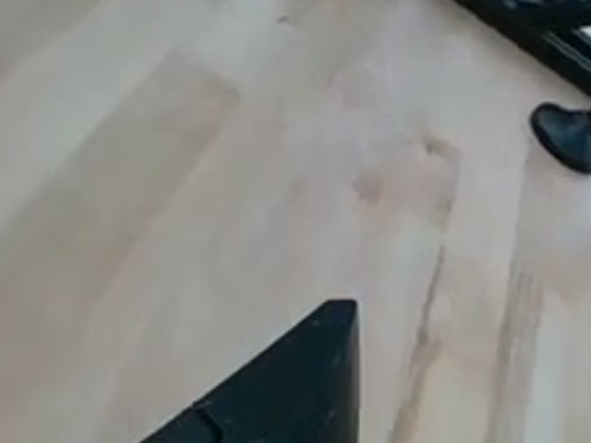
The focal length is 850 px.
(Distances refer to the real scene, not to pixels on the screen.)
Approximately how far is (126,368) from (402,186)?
8.83 inches

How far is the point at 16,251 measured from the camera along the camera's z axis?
35.4 centimetres

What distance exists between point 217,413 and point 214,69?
1.416 feet

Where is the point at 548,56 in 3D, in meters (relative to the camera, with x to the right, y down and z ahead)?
(0.224, -0.146, 0.719)

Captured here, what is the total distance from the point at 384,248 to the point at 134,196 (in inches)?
5.50

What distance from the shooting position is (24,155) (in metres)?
0.388

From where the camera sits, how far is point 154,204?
405 millimetres

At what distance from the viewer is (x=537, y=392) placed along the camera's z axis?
44.9 cm

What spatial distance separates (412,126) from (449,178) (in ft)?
0.150

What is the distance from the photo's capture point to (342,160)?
19.46 inches

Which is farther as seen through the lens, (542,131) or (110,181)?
(542,131)

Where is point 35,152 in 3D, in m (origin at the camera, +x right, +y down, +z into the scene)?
(-0.114, -0.031, 0.391)

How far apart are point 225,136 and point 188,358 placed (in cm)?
14.1

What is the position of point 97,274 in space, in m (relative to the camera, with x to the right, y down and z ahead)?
(-0.081, 0.022, 0.365)

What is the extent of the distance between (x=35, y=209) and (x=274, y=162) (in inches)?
5.47

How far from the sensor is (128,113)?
17.13 inches

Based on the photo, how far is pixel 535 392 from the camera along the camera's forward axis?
0.448 m

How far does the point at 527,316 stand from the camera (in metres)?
0.485

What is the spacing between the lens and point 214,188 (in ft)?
1.412
